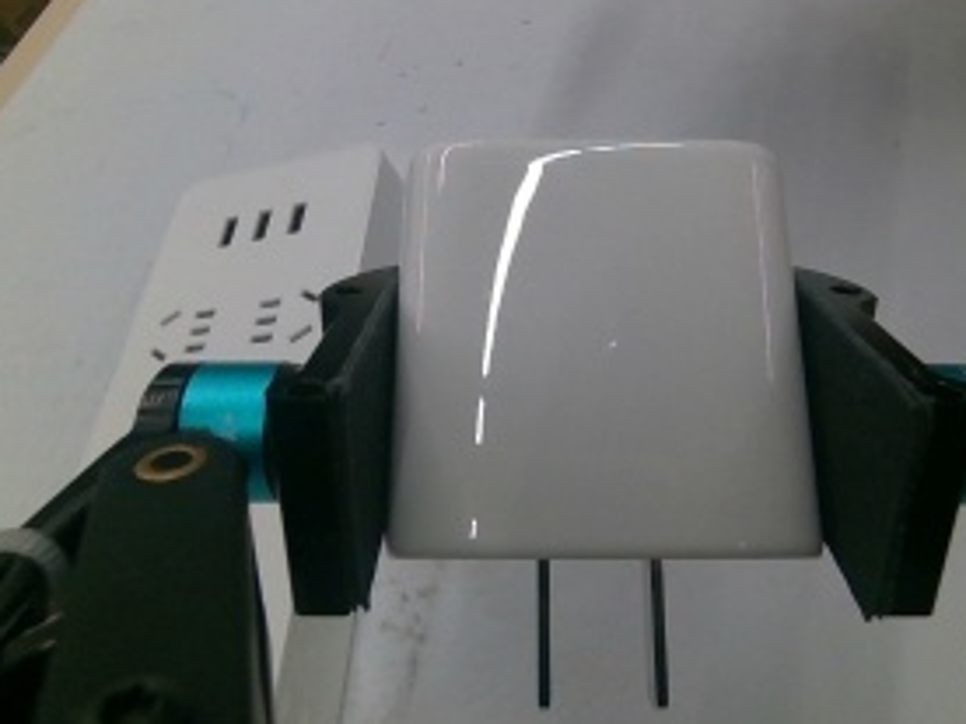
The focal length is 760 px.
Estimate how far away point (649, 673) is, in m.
0.175
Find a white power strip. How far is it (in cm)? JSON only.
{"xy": [278, 232], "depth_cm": 25.7}
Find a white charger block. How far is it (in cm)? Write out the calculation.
Location: (600, 424)
Endpoints: (603, 145), (603, 554)
Apparent size = 554 − 145 = 409 px
True size ≈ 4.3 cm
Depth = focal length × true size / apparent size = 760 × 4.3 / 409 = 8.0 cm
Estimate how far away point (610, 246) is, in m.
0.080
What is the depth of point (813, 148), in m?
0.241
